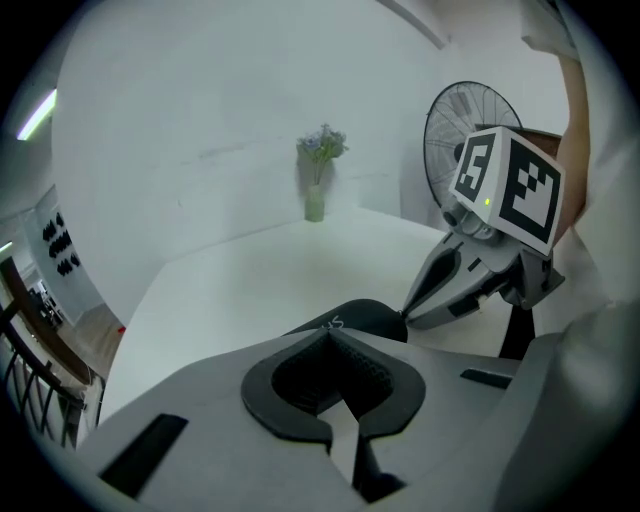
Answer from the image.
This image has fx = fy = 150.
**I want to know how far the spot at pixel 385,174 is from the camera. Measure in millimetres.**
approx. 675mm

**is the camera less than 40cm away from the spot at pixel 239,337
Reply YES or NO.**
YES

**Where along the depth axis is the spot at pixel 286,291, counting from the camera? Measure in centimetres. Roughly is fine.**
approx. 25cm

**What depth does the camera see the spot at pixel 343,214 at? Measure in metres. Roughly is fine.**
approx. 0.58m

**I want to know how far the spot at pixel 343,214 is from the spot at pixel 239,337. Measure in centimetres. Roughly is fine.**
approx. 53cm

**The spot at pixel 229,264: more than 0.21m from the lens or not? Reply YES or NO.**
YES

